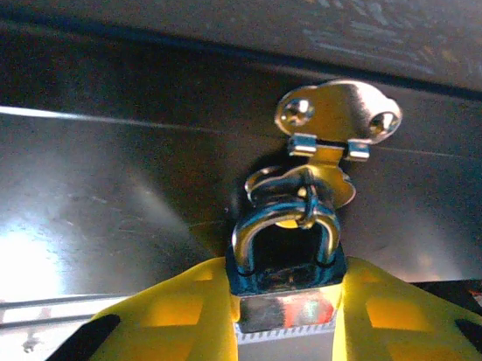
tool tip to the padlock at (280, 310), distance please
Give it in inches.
My estimate: 0.3 in.
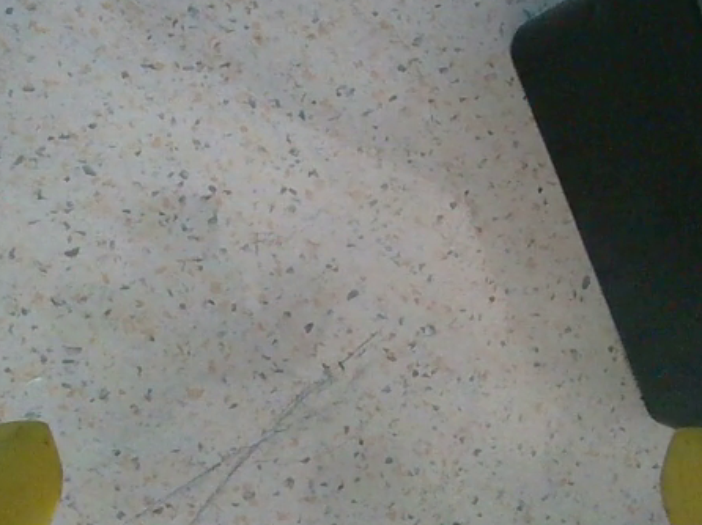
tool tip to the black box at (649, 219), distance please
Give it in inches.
My estimate: 5.8 in.
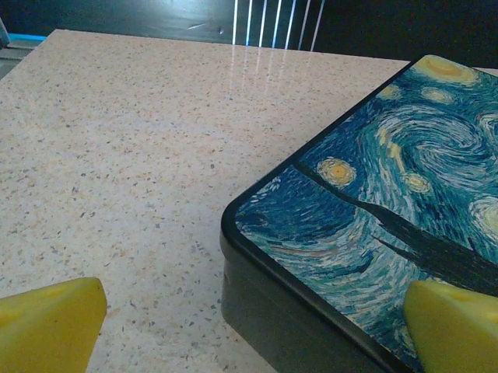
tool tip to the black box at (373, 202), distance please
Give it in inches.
My estimate: 2.8 in.
